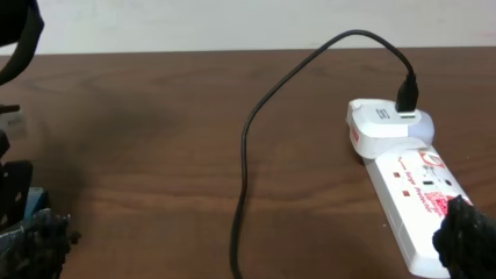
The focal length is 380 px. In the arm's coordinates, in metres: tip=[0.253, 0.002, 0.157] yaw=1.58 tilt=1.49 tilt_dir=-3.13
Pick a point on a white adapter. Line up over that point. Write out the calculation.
White adapter: at (416, 185)
Spot straight below the gripper: below the image
Gap right in the image ~ 0.131 m
Gap up in the image ~ 0.166 m
Image right, in the arm's axes = (cos(yaw), sin(yaw)) = (cos(1.58), sin(1.58)) = (-0.009, 1.000)
Image up, in the arm's axes = (-sin(yaw), cos(yaw)) = (-1.000, -0.009)
Move = gap right * image right + gap up * image up = 0.131 * (-0.009, 1.000) + 0.166 * (-1.000, -0.009) = (-0.167, 0.130) m
Target = tip + move = (0.253, 0.002) + (-0.167, 0.130) = (0.086, 0.132) m
Distance to move = sqrt((-0.167)**2 + 0.130**2) = 0.212 m
Already lined up (within 0.02 m)? 0.212 >= 0.02, so no
